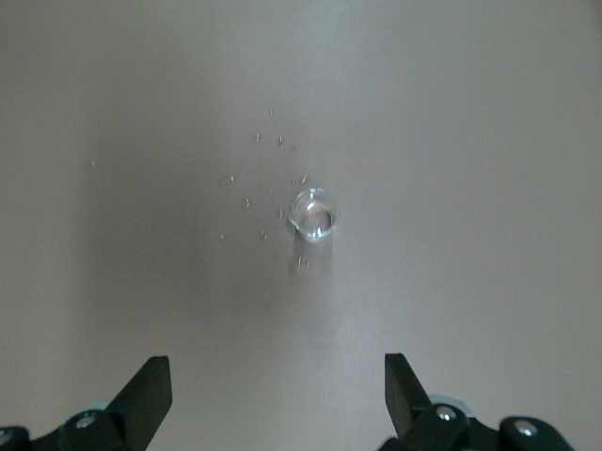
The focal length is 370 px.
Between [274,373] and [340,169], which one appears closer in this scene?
[274,373]

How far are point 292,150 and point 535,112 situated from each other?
308mm

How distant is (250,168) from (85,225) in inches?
8.38

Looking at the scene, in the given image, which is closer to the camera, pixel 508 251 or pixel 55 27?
pixel 508 251

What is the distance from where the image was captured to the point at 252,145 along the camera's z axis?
45.2 centimetres

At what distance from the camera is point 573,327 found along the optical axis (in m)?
0.41

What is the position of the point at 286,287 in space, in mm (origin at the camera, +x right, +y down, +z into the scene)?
(-19, 70, 422)

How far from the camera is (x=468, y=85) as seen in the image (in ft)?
1.50

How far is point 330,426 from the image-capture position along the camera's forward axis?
39.6 centimetres

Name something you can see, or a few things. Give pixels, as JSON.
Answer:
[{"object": "glass cup", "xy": [314, 216]}]

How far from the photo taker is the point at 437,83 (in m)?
0.46

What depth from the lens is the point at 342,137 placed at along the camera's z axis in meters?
0.45

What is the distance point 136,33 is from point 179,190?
22.9cm

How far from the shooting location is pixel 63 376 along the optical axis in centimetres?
41.0

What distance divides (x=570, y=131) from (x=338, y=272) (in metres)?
0.34

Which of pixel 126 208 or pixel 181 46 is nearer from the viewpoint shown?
pixel 126 208

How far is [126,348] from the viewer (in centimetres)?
41.4

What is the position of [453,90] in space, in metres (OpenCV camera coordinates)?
(0.191, -0.173, 0.458)
